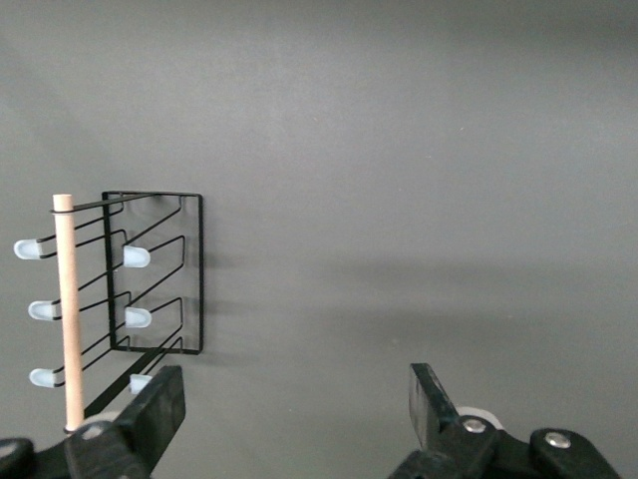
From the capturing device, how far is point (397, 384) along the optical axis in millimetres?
544

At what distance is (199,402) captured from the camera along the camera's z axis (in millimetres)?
567

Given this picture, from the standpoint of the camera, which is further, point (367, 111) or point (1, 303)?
point (1, 303)

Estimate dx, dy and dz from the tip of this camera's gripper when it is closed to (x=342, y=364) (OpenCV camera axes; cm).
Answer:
(3.9, 10.8, 37.9)

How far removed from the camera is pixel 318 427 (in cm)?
56.4

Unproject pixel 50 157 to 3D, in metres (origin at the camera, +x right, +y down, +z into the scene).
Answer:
(-0.362, -0.115, 0.510)

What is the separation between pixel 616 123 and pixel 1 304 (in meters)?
0.858

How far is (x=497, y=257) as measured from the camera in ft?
1.651

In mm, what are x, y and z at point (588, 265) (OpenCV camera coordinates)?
(347, 29, 499)

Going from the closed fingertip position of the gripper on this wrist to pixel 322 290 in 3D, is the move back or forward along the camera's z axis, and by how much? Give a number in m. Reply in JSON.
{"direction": "forward", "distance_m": 0.360}

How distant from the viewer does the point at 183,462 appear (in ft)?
1.929

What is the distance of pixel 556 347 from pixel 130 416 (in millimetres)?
562

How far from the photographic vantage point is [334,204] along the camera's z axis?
501mm

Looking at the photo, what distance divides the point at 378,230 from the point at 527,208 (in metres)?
0.191

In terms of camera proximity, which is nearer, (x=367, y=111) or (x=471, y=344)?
(x=367, y=111)

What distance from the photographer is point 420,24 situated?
0.456 meters

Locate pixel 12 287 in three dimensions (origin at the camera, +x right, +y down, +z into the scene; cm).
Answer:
(-44.3, 6.3, 54.8)

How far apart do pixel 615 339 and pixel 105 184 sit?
716 millimetres

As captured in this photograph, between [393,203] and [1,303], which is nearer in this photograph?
[393,203]

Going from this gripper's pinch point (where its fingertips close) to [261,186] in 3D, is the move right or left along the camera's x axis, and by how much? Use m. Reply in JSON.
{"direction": "left", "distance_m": 0.068}

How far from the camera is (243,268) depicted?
52.4cm

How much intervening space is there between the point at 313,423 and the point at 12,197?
1.725 feet

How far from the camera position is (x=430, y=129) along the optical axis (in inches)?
18.80

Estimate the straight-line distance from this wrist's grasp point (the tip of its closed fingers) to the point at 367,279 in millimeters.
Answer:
361

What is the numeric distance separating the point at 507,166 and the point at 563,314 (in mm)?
215
